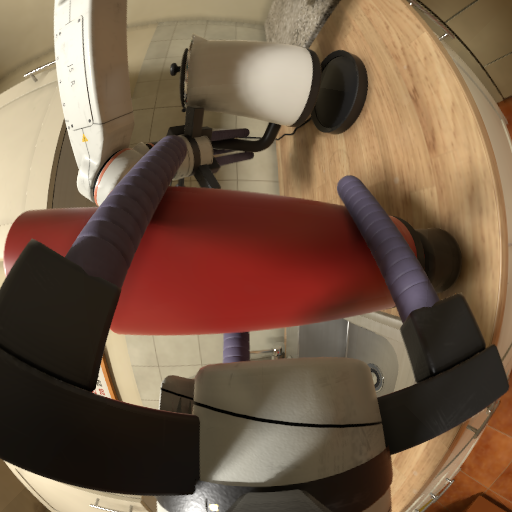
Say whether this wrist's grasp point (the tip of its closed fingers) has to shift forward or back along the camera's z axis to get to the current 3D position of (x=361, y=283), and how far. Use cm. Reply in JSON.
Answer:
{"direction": "back", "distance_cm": 3.4}

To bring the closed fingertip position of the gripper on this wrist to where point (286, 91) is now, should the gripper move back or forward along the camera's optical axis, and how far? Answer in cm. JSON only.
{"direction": "forward", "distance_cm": 11.6}

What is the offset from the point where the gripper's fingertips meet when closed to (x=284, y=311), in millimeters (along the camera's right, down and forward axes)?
(13, 58, -42)

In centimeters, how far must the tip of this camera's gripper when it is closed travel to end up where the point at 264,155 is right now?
64.2

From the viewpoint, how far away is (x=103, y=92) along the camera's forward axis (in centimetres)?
13.9

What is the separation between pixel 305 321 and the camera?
108mm

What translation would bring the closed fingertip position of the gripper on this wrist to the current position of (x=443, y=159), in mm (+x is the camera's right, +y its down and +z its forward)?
(211, -75, 29)

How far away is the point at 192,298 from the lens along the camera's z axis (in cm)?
7.8

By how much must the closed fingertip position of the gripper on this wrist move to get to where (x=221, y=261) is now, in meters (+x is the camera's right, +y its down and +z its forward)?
(-0.012, 0.036, -0.058)

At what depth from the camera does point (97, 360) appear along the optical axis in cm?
2.9

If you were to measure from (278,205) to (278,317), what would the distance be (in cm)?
5.1

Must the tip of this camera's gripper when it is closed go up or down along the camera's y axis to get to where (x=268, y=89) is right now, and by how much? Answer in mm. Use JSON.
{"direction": "up", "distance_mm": 203}

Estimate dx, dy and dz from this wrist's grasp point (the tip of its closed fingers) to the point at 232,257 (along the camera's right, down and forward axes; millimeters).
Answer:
(-8, 34, -57)

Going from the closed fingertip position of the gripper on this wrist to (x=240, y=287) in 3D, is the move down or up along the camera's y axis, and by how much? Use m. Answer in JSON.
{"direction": "down", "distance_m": 0.046}

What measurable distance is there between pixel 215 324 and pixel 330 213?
0.077 metres

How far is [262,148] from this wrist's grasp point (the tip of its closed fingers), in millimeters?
283

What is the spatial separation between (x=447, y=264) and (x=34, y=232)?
297 millimetres

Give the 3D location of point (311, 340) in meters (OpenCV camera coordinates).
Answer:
(0.166, 0.252, 0.610)

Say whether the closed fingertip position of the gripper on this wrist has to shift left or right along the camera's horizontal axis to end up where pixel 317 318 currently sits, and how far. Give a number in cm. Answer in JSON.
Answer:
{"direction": "right", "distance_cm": 3.3}

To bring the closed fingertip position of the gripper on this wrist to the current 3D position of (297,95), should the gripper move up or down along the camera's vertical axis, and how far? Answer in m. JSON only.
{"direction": "up", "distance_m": 0.201}
